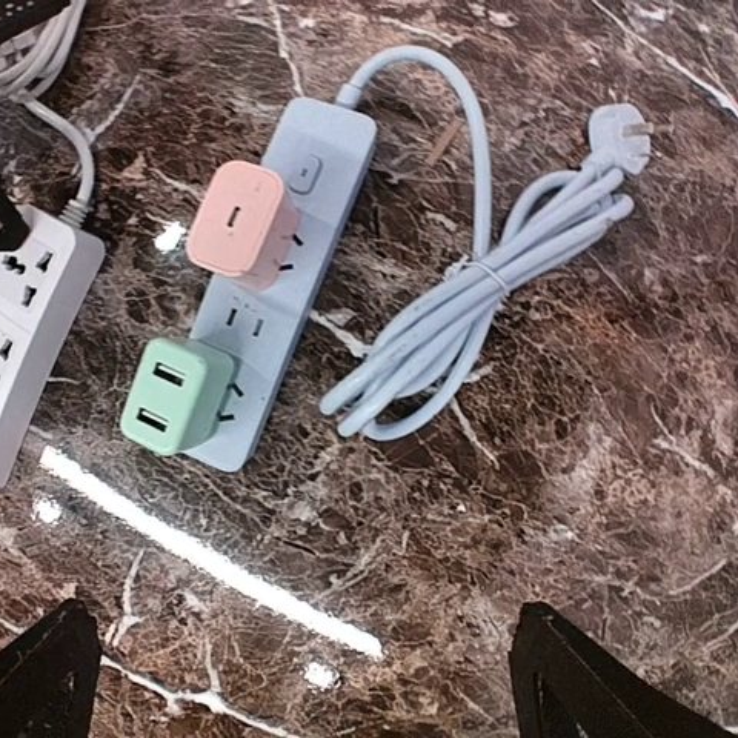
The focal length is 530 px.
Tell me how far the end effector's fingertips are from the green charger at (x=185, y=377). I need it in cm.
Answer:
11.2
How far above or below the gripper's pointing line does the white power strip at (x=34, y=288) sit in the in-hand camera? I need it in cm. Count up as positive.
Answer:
2.2
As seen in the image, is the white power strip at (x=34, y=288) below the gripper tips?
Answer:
no
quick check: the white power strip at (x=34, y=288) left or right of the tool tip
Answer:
left
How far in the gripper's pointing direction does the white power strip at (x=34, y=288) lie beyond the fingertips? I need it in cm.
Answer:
17.0
